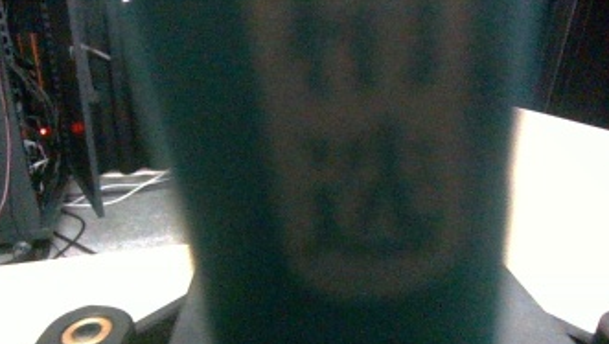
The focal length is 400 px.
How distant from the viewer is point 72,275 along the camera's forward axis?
1.138 feet

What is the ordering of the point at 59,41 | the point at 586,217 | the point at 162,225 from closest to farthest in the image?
the point at 586,217 → the point at 59,41 → the point at 162,225

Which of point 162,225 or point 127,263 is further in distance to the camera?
point 162,225

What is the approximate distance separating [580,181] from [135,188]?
1.891 metres

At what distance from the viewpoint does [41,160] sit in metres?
1.472

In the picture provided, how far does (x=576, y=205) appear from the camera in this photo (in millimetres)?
262

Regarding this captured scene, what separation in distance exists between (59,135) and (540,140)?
1.801 meters

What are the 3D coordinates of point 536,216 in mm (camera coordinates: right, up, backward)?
(165, -32, -289)

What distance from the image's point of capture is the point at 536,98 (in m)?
1.299

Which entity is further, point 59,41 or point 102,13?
point 102,13

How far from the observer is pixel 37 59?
159.6cm

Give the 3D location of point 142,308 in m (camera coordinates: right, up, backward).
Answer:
(-0.131, -0.110, -0.315)

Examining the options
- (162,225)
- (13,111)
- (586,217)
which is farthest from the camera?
(162,225)

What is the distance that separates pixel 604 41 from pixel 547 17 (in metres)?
0.170

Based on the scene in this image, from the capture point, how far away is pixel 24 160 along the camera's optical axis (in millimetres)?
1177

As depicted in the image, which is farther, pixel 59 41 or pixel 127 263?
pixel 59 41

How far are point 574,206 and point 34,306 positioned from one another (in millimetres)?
403

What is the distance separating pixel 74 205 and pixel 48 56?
63.1 centimetres

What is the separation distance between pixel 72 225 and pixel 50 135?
389 mm

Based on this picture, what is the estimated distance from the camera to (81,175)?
1.510 m

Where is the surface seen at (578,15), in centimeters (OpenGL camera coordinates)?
(80.6, 46.0, -121.0)

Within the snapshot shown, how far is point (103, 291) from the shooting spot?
1.081ft

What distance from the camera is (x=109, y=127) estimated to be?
6.122 feet
